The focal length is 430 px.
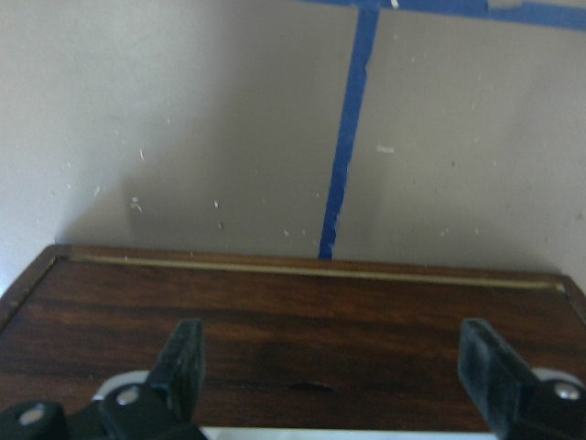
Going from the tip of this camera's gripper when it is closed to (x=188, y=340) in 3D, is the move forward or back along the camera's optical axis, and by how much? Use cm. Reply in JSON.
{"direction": "back", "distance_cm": 3.3}

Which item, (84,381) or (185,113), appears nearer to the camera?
(84,381)

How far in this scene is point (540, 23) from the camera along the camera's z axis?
20.6cm

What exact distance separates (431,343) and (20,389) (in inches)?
8.14

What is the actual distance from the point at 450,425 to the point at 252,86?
19.1 centimetres

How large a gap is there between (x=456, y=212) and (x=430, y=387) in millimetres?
107

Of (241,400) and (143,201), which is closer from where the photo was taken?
(241,400)

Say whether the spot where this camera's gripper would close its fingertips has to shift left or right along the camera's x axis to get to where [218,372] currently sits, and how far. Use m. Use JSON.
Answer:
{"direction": "left", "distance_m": 0.052}

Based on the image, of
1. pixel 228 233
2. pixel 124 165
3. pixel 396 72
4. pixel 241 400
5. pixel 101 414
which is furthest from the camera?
pixel 228 233

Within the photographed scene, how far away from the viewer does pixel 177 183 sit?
25.8 centimetres

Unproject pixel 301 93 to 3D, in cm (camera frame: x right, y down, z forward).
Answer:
(0.1, -6.7, 22.7)

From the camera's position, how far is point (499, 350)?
11.8cm

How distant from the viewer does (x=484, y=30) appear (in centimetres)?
20.8

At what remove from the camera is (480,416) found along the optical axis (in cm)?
19.6

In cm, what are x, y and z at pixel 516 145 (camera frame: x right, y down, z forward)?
(12.1, -4.1, 24.0)

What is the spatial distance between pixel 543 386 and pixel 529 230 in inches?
7.70

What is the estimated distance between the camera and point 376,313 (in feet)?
0.83

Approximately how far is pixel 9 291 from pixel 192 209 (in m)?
0.11

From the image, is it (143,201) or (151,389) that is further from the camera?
(143,201)

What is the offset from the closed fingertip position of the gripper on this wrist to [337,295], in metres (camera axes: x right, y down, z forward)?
(0.011, 0.008, 0.102)

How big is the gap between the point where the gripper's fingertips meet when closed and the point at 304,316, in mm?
89

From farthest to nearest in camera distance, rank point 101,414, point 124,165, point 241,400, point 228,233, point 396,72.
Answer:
point 228,233, point 124,165, point 396,72, point 241,400, point 101,414

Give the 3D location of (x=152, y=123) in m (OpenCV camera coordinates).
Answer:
(-0.082, -0.053, 0.238)

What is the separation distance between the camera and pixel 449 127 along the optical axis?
0.23 metres

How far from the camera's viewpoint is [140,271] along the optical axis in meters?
0.27

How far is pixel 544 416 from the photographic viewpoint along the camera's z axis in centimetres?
8.6

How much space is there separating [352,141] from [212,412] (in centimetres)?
15.5
